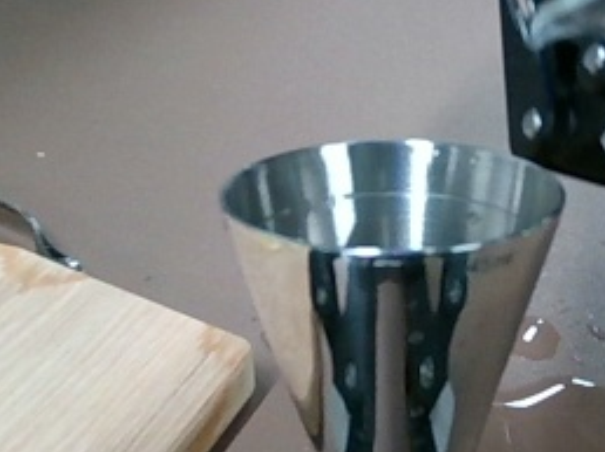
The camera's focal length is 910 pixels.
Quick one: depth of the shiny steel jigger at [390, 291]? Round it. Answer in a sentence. In this image, the depth of the shiny steel jigger at [390, 291] is roughly 4 inches.
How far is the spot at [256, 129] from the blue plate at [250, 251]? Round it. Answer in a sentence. This photo doesn't show any blue plate.
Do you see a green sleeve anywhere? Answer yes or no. no
